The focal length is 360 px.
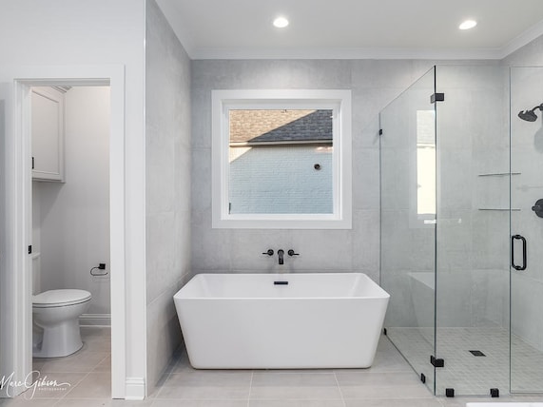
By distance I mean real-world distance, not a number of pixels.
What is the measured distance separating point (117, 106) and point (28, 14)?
80cm

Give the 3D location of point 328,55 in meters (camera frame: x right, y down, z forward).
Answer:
(0.52, -1.36, 3.31)

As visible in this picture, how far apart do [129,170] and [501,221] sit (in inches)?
93.7

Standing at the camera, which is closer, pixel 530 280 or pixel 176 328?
pixel 530 280

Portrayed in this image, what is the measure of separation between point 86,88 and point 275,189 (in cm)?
206

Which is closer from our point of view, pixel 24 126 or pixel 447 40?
pixel 24 126

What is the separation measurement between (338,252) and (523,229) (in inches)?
58.2

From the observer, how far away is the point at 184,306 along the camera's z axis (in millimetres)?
2438

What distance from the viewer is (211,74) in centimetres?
336

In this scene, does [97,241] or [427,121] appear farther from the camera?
[97,241]

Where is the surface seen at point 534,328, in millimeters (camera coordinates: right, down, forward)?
(1789, 849, 2415)

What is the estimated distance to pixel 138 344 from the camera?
87.6 inches

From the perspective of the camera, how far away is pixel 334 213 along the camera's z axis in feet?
11.4

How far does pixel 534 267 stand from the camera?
7.70ft

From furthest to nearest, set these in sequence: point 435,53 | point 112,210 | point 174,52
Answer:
point 435,53 → point 174,52 → point 112,210

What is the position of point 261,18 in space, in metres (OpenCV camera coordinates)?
(-0.07, -1.41, 2.76)

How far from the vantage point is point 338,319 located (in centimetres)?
246

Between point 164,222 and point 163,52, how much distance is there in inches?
46.7

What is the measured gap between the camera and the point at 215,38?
3.11m

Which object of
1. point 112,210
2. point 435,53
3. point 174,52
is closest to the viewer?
point 112,210

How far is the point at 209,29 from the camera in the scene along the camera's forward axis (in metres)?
2.94

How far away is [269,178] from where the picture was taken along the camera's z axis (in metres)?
3.52

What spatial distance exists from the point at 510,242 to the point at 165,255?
232cm
